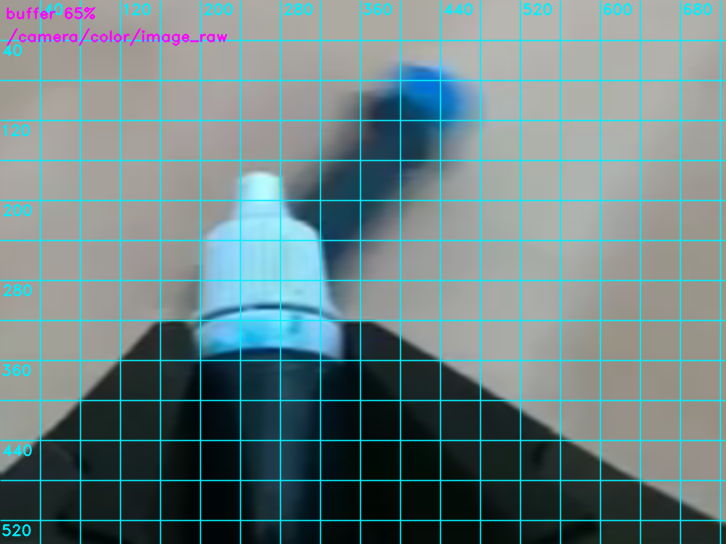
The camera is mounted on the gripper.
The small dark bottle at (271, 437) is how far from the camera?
About 9.0 cm from the camera.
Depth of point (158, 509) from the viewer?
6.7 cm.
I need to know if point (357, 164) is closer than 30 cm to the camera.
Yep.
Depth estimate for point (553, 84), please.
That's 20.1 cm.
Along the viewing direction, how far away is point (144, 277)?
Depth: 16.2 cm.
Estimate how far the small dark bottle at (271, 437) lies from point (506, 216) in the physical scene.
Close to 10.7 cm.
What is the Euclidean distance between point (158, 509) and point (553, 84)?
Roughly 15.6 cm.
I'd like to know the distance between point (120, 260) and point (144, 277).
Close to 0.6 cm.
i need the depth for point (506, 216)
Depth: 18.7 cm.
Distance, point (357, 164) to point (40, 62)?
I'd say 6.7 cm.
